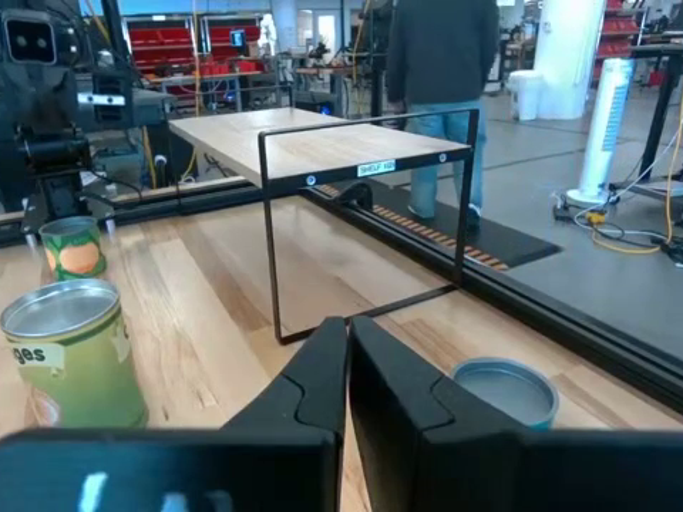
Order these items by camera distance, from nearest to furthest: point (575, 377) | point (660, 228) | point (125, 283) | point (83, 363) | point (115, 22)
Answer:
point (83, 363)
point (575, 377)
point (125, 283)
point (115, 22)
point (660, 228)

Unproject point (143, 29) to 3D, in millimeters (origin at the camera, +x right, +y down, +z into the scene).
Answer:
(-1462, -1671, 3220)

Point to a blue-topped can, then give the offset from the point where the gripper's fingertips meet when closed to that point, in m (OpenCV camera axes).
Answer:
(501, 393), offset (0.106, 0.074, 0.206)

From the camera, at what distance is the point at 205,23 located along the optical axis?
3406 mm

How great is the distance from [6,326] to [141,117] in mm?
998

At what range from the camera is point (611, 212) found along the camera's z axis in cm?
261.9

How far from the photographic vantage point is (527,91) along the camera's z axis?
13.208 ft

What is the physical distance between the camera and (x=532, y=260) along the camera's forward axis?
6.990ft

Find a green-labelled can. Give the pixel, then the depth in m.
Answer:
[70, 354], 0.252 m

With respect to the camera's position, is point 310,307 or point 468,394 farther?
point 310,307

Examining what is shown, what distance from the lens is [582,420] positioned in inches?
12.57

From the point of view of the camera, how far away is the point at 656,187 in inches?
107.09

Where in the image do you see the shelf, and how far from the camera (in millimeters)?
(312, 142), 463 millimeters

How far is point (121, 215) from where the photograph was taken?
675mm

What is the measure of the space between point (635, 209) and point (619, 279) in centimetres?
91.4

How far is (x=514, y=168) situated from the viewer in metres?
3.40

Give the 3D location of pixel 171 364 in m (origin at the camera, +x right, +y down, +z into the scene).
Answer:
(-0.145, 0.093, 0.374)

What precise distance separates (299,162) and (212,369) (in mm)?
187

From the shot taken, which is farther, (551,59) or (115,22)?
(551,59)

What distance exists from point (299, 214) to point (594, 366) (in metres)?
0.46
